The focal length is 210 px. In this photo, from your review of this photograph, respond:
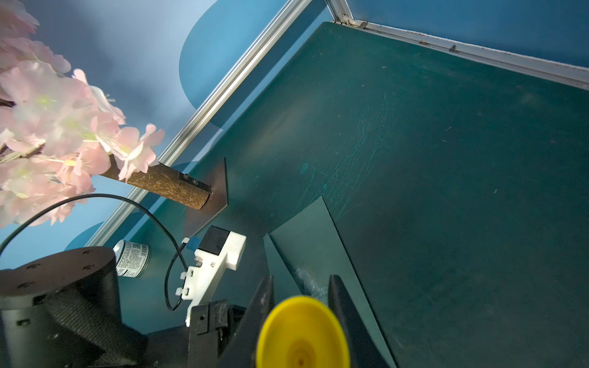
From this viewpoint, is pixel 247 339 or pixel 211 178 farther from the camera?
pixel 211 178

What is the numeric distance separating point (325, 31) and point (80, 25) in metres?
0.520

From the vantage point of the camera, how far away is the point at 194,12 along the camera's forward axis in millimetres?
480

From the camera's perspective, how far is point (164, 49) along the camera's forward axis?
0.496m

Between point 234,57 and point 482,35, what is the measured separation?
20.30 inches

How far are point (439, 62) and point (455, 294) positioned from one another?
263 millimetres

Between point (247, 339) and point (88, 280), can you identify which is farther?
point (88, 280)

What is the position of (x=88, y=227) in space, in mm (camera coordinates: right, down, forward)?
(-657, 165, 654)

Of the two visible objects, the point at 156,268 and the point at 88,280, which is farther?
the point at 156,268

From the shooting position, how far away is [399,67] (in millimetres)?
310

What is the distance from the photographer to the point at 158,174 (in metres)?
0.407

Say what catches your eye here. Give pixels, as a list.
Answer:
- glue stick [301,335]

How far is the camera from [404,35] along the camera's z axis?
0.346 metres

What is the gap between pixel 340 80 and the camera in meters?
0.376

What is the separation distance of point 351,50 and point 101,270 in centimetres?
45.6

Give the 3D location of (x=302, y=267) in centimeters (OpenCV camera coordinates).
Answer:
(1.1, 11.2, 25.9)

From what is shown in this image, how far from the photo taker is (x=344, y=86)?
0.363 m

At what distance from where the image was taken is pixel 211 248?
0.740ft
